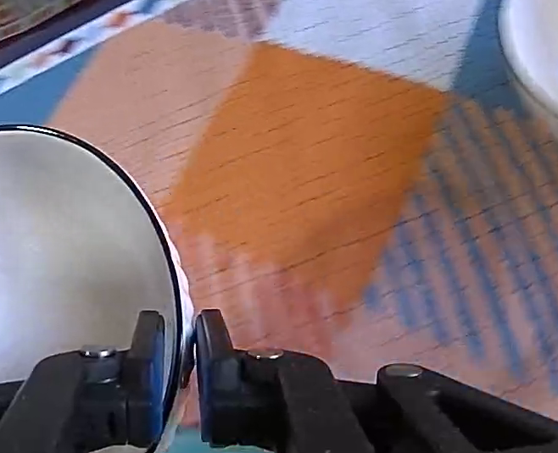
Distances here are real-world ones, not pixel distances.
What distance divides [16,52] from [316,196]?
0.288m

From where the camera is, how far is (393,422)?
0.280 ft

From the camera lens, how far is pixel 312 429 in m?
0.076

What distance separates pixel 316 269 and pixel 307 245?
1.4 centimetres

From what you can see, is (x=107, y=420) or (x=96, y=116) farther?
(x=96, y=116)

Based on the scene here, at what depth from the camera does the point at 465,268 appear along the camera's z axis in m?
0.273

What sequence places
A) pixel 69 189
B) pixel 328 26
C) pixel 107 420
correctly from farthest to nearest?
pixel 328 26, pixel 69 189, pixel 107 420

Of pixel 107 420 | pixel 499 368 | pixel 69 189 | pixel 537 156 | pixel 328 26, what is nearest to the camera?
pixel 107 420

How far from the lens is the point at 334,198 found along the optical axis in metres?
0.309

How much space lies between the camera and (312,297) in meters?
0.289

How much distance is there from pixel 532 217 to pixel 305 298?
0.110m

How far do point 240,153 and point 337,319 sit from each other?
110mm

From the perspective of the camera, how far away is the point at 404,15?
0.347 m

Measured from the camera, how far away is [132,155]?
1.192 feet

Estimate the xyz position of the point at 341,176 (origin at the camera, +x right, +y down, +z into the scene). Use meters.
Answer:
(0.031, -0.024, 0.314)

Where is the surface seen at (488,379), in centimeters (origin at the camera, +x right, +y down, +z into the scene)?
(8.7, 6.3, 24.7)

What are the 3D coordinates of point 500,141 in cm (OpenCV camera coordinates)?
(10.8, -3.9, 29.3)

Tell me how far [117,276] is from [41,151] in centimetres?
4.0

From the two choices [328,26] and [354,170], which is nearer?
[354,170]

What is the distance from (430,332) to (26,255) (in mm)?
169

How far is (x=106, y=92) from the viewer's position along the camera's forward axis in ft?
1.297

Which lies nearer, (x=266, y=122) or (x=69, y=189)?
(x=69, y=189)

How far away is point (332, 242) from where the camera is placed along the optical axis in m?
0.299
